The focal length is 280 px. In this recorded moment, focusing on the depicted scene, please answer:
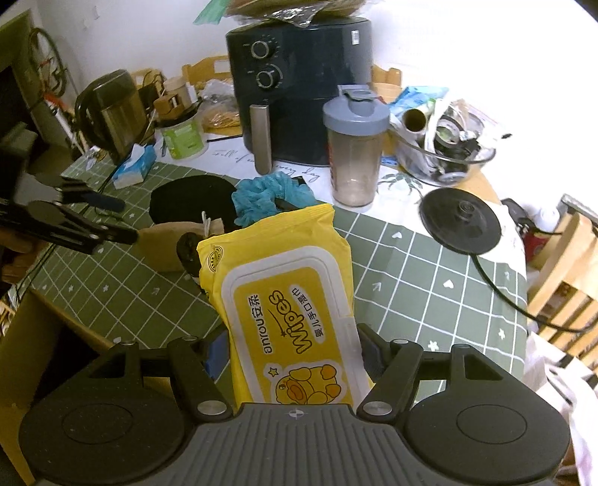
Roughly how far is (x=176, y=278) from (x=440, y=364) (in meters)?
0.371

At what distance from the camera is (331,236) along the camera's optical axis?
0.134 m

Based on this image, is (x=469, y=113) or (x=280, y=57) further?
(x=469, y=113)

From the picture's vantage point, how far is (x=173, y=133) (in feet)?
1.737

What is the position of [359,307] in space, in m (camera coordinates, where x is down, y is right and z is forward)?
(0.077, 0.073, 0.328)

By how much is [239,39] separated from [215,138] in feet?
0.994

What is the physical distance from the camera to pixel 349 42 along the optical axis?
1.141ft

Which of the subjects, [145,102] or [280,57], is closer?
[280,57]

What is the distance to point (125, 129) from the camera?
0.590 m

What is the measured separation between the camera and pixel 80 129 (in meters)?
0.481

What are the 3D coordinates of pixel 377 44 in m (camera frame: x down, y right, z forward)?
(-0.484, 0.191, 0.543)

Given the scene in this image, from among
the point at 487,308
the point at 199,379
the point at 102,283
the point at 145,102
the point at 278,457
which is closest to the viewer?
the point at 278,457

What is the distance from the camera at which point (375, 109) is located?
12.17 inches

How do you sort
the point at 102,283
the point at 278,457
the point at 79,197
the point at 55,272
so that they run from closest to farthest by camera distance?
the point at 278,457 → the point at 79,197 → the point at 102,283 → the point at 55,272

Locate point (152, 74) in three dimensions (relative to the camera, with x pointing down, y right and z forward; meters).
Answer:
(-0.747, -0.633, 0.950)

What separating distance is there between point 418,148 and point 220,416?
42.6 centimetres

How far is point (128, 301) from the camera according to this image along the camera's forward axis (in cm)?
35.8

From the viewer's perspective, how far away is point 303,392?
0.396ft

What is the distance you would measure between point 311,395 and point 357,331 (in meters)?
0.038

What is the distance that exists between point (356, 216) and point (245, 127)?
275 millimetres

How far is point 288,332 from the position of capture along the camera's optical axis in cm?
12.6

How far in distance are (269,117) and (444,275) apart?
34.6 centimetres

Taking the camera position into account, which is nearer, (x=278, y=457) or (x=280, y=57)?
(x=278, y=457)
